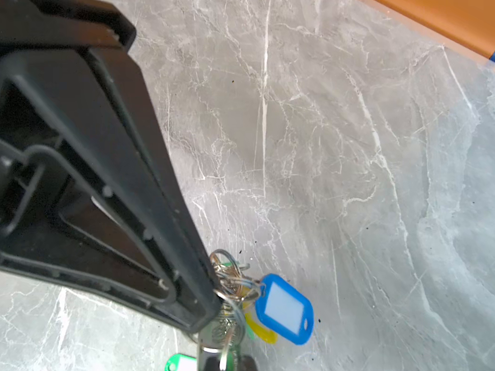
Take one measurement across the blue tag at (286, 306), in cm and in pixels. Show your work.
Real size ≈ 2.3 cm
Edge pixels: (270, 328), (298, 292)
Apparent size = √((298 - 270)² + (328 - 292)²) = 46 px
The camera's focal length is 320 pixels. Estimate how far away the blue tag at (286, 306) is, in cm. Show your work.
Depth = focal length · real size / apparent size = 320 · 2.3 / 46 = 16.0 cm
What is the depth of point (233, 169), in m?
0.356
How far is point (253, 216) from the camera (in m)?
0.329
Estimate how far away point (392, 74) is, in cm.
40.6
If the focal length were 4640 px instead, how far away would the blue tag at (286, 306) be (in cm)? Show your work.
Depth = focal length · real size / apparent size = 4640 · 2.3 / 46 = 232.0 cm
